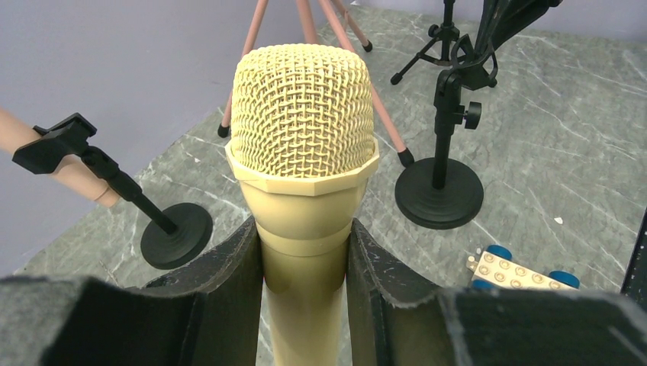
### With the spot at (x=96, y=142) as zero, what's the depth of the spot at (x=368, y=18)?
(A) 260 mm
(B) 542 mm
(A)

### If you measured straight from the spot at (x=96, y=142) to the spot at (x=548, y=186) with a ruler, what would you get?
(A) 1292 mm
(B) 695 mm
(B)

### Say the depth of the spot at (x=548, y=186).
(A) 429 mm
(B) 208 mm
(A)

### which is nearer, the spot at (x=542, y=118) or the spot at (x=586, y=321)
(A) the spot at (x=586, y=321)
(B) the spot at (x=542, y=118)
(A)

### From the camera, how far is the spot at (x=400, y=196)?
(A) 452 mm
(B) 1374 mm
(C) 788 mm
(A)

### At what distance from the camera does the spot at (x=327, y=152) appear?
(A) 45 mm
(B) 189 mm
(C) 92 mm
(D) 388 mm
(C)

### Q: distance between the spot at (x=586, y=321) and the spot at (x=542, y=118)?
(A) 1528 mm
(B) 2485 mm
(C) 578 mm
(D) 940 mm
(C)

